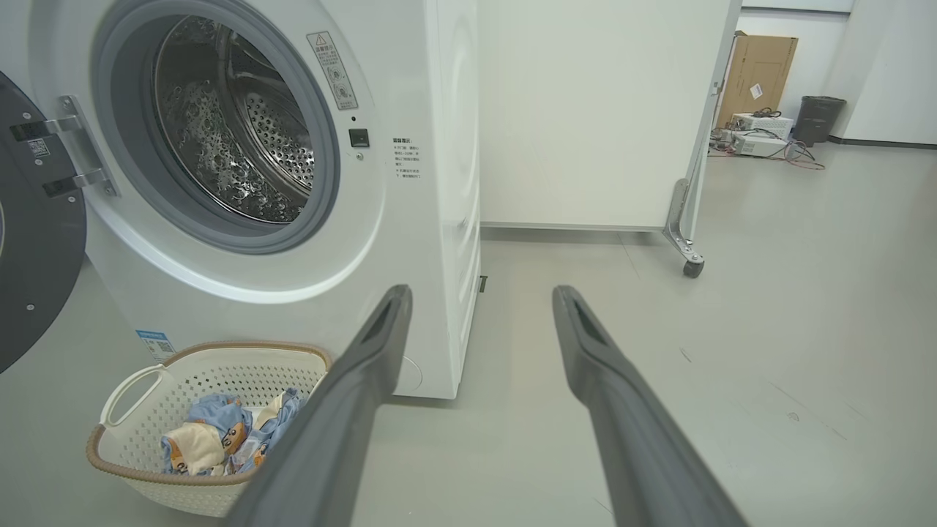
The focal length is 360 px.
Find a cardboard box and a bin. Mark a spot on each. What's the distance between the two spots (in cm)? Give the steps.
Cardboard box: pixel (758, 74), depth ≈ 249.1 cm
Bin: pixel (815, 117), depth ≈ 233.2 cm
Offset across the image ≈ 46.7 cm
Depth offset = 249.1 − 233.2 = 15.9 cm
Total distance = √(offset across the image² + depth offset²) = √(46.7² + 15.9²) = 49.3 cm
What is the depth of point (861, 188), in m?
1.578
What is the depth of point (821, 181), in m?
1.653
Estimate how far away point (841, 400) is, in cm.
61.9
